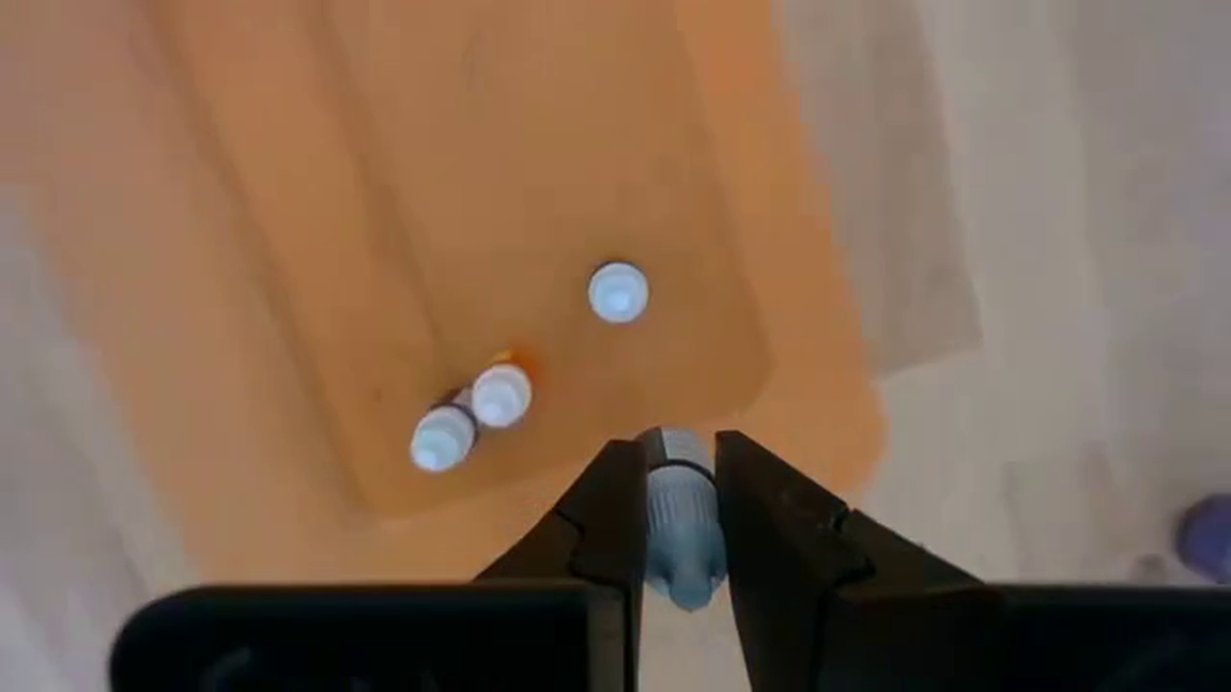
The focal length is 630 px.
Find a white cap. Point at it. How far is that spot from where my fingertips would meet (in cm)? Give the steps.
Where the fingertips would meet: pixel (679, 454), depth ~ 10.9 cm
White cap: pixel (618, 281), depth ~ 17.9 cm
Forward = object depth - fingertip depth = 17.9 - 10.9 = 7.0 cm
Right of the fingertips ~ -1.1 cm
Down from the fingertips ~ -3.8 cm
Distance = sqrt(forward**2 + right**2 + down**2) = sqrt(7.0**2 + (-1.1)**2 + (-3.8)**2) = 8.0 cm
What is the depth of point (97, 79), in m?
0.197
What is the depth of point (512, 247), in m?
0.212
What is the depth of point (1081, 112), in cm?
21.2
